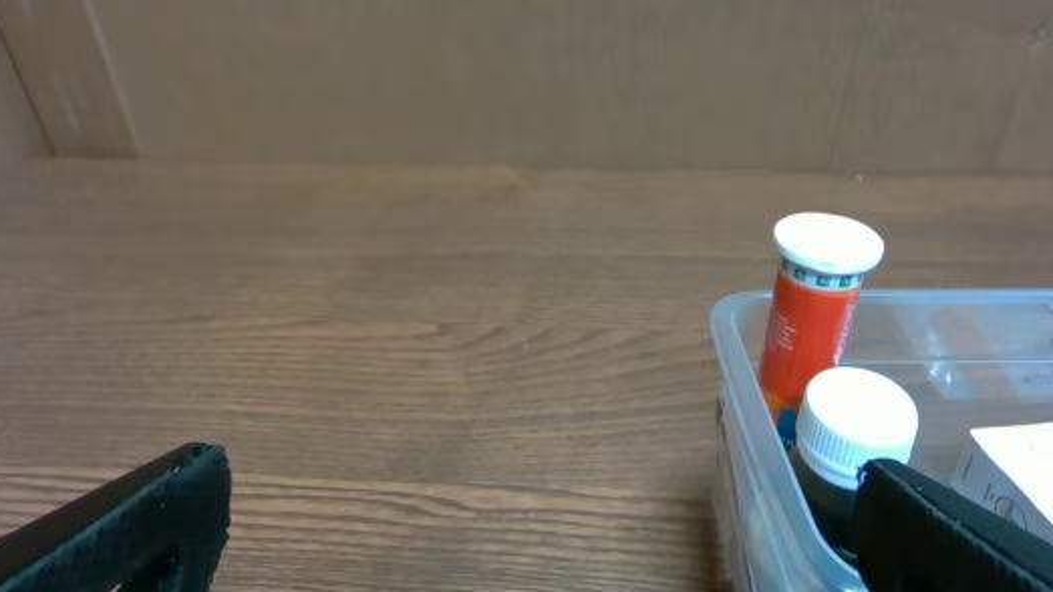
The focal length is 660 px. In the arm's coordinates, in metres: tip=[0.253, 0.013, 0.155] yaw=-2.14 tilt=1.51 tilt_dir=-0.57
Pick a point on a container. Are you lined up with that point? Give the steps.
Container: at (749, 413)
Going straight down, the gripper lands: below the image
Gap right in the image ≈ 0.066 m
Gap up in the image ≈ 0.085 m
Image right, in the arm's axes = (cos(yaw), sin(yaw)) = (cos(-2.14), sin(-2.14)) = (-0.539, -0.842)
Image up, in the arm's axes = (-sin(yaw), cos(yaw)) = (0.842, -0.539)
Move = gap right × image right + gap up × image up = 0.066 × (-0.539, -0.842) + 0.085 × (0.842, -0.539) = (0.036, -0.101) m
Target = tip + move = (0.253, 0.013) + (0.036, -0.101) = (0.289, -0.088) m
Distance to move = √(0.036² + (-0.101)²) = 0.107 m
Lined up (within 0.02 m)? 0.107 ≥ 0.02, so no
